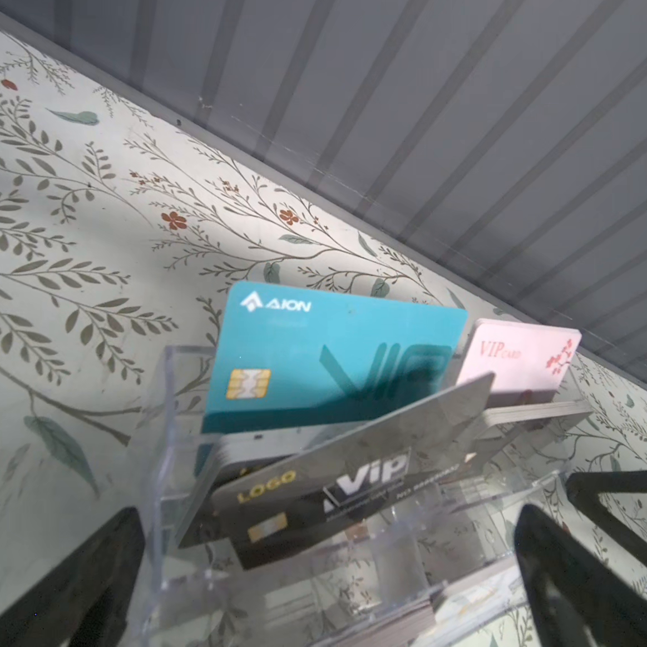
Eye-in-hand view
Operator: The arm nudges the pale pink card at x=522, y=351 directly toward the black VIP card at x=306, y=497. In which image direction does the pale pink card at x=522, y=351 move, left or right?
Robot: left
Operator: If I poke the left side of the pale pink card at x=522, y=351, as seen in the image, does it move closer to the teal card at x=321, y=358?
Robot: no
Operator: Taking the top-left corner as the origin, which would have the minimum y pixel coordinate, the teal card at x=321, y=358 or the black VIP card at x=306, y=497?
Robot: the teal card
